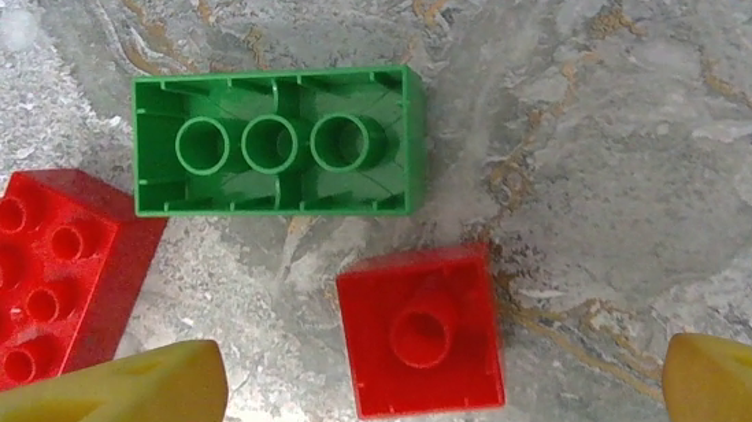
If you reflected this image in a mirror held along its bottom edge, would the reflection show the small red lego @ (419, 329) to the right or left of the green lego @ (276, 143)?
right
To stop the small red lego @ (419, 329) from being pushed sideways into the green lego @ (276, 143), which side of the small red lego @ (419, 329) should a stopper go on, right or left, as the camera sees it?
left
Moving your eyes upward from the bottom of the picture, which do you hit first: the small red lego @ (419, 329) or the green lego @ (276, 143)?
the small red lego
